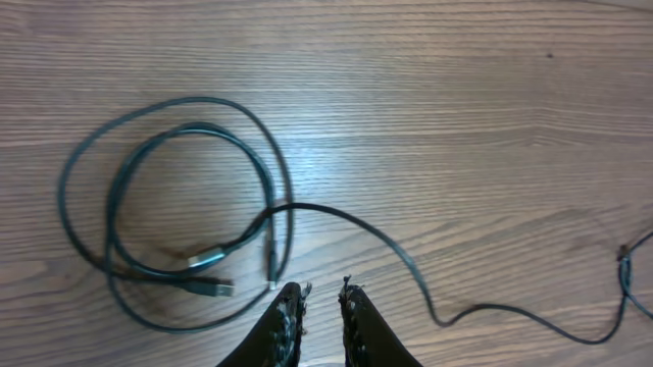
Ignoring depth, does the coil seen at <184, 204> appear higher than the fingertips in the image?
Yes.

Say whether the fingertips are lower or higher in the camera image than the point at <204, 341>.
The fingertips are higher in the camera image.

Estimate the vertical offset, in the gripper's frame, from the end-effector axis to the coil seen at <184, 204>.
You'd move 6.8 centimetres down.

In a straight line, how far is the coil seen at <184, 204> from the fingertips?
My estimate: 22.5 centimetres.

